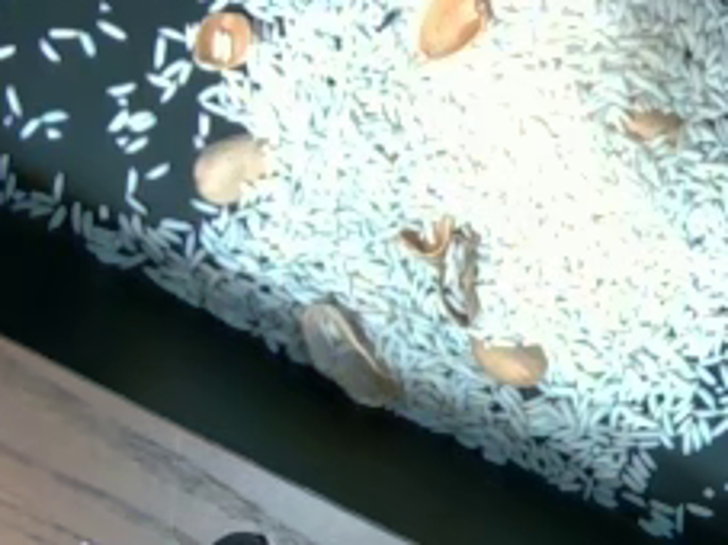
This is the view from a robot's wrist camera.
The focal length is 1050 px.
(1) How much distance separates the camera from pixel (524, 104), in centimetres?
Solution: 23.5 centimetres
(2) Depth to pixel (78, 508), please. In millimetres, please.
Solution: 284 millimetres
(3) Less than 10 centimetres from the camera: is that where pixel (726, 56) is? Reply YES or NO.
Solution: NO
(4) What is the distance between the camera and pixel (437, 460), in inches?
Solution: 9.8 inches
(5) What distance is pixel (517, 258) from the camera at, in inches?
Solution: 9.5 inches
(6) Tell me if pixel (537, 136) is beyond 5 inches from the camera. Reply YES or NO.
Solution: YES
